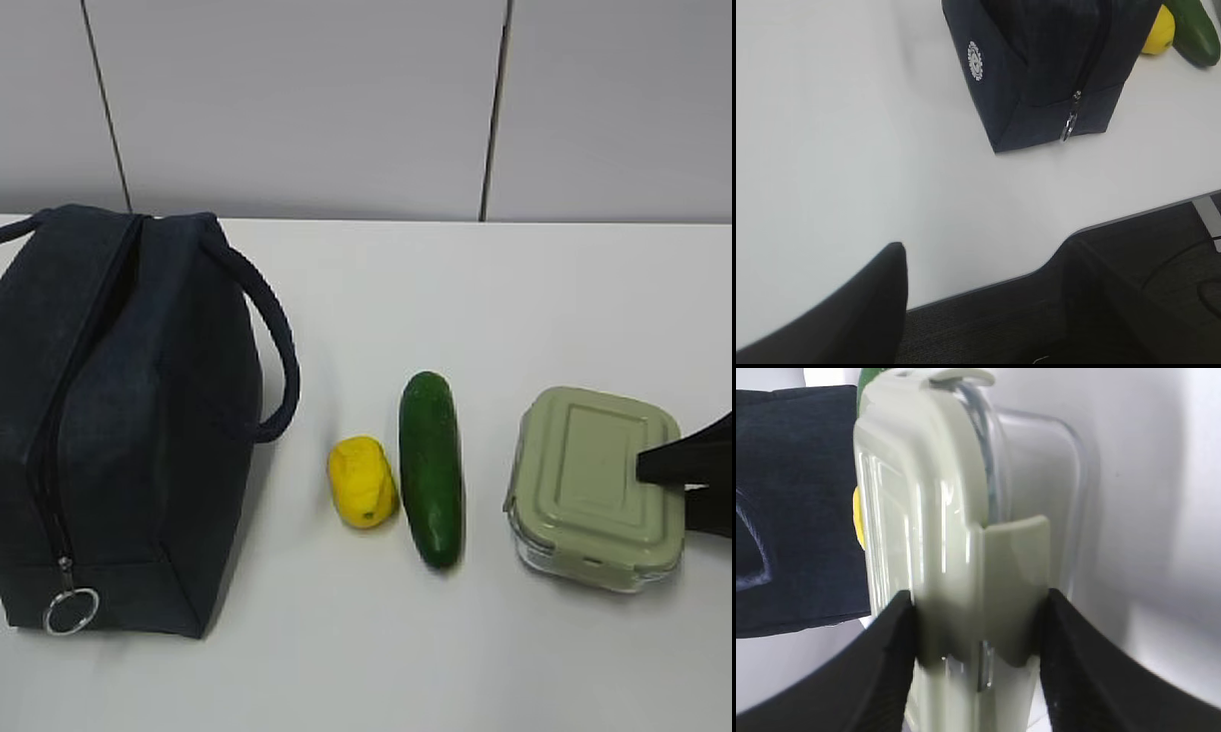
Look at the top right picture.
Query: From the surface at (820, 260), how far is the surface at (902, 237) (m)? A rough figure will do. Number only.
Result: 0.07
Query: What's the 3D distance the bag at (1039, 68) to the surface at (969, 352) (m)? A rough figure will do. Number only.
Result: 0.85
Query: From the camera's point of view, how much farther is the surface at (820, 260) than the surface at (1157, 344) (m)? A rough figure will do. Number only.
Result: 0.24
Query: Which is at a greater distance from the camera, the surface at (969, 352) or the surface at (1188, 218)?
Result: surface at (1188, 218)
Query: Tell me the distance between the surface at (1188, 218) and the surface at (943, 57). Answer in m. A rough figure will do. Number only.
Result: 1.02
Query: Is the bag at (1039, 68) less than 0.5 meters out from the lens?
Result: yes
